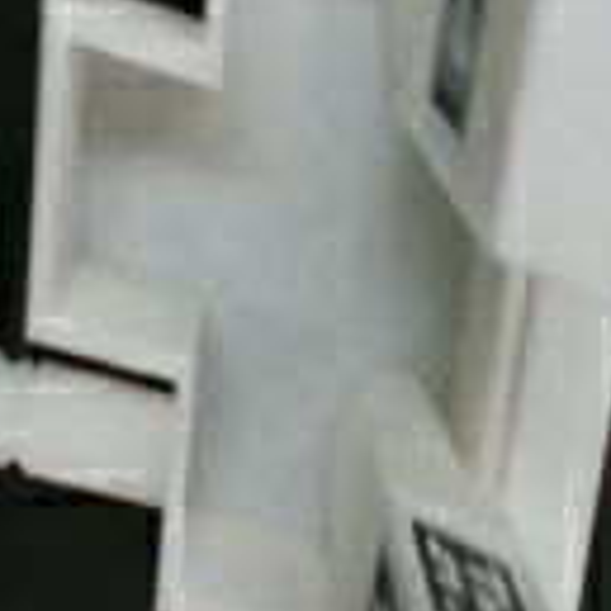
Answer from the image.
| closer to camera (the tagged block at x=551, y=35 vs the point at x=324, y=599) | The tagged block at x=551, y=35. |
| the point at x=423, y=575 distance from viewpoint | 5.2 inches. |
| true distance the tagged block at x=551, y=35 to the point at x=357, y=419 | 3.7 inches. |
| the point at x=499, y=210 depth | 3.7 inches. |
| depth of the point at x=234, y=532 | 7.3 inches. |
| the point at x=21, y=296 range from camera | 7.1 inches. |
| the point at x=357, y=419 distance from lens | 6.9 inches. |
| the point at x=149, y=542 depth from viewpoint | 7.6 inches. |
